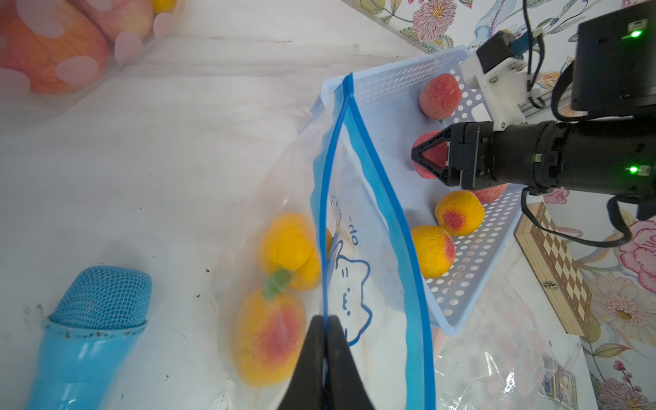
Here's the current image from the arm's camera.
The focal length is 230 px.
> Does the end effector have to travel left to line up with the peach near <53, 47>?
yes
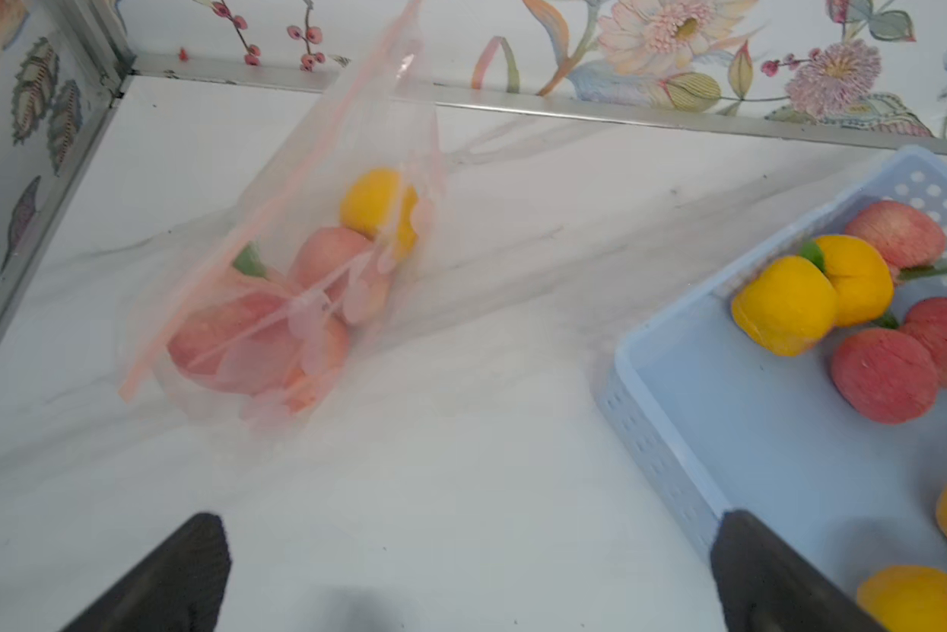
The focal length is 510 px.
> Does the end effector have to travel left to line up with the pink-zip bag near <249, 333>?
yes
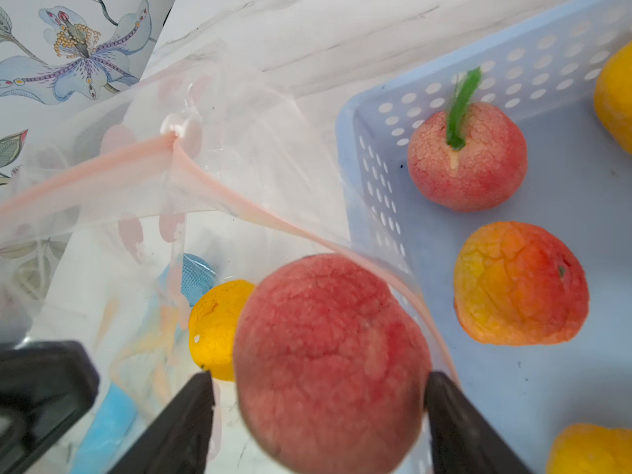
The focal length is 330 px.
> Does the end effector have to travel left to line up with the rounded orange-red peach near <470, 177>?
no
